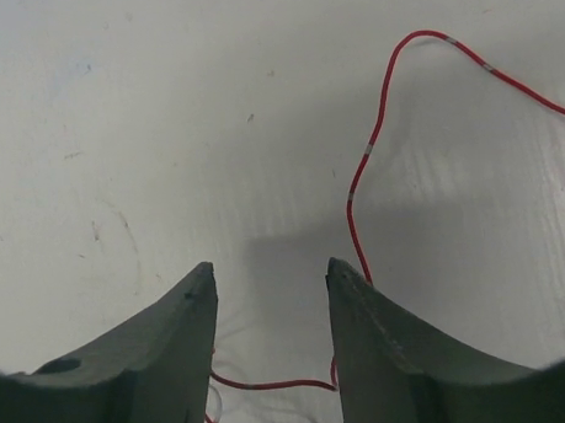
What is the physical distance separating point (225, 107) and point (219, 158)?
1.8 cm

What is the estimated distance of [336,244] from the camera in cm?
16.3

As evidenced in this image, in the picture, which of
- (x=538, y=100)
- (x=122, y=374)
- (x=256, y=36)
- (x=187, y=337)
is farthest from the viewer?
(x=256, y=36)

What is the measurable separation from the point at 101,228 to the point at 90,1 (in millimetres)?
92

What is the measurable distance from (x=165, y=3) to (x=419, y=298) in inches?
5.51

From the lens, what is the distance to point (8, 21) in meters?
0.211

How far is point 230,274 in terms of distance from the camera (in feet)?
0.587

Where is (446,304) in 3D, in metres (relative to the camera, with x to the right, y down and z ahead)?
(0.051, 0.029, 0.151)

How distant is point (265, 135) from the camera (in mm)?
169

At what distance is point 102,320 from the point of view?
0.670 feet

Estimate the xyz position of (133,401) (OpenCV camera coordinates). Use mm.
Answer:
(-19, 24, 61)

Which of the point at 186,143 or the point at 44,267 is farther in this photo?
the point at 44,267

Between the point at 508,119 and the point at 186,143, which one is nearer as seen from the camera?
the point at 508,119

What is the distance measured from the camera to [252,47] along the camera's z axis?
0.168 m

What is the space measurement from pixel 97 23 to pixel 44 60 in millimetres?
32

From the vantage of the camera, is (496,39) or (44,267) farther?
(44,267)

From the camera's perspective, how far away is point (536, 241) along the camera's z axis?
0.140 meters

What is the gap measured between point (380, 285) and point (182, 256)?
7.7 centimetres

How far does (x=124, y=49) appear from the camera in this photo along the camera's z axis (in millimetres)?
188

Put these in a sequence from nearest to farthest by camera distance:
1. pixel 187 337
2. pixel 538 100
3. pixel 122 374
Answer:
pixel 122 374 < pixel 187 337 < pixel 538 100

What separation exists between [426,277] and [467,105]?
0.178 feet

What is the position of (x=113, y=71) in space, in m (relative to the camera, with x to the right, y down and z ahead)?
(-0.068, -0.056, 0.191)

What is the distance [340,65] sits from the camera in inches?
6.17
